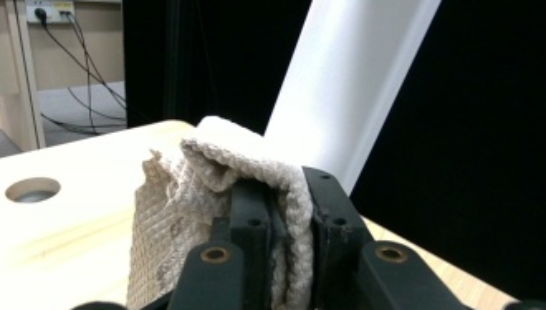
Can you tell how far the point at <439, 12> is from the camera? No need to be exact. Looks like 91 cm.
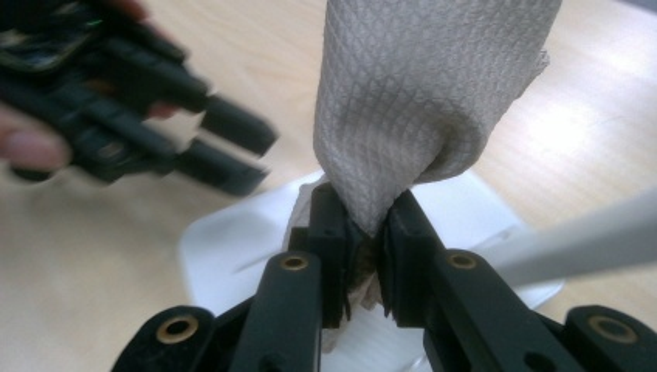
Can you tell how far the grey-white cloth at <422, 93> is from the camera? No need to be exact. Looks like 7 cm.
